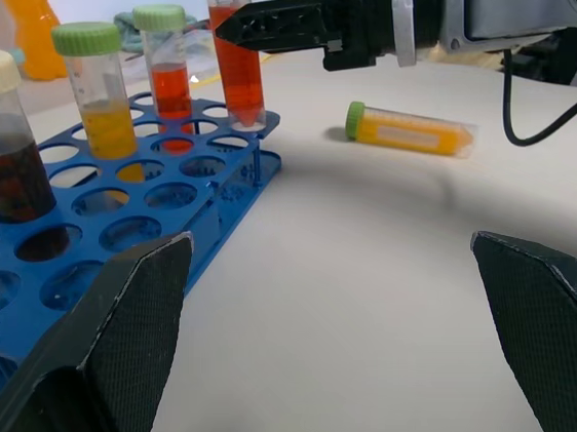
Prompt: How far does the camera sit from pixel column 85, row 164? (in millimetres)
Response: around 255 mm

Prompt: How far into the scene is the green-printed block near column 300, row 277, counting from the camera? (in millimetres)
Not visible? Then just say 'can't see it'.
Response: can't see it

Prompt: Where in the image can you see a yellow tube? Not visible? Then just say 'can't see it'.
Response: column 410, row 129

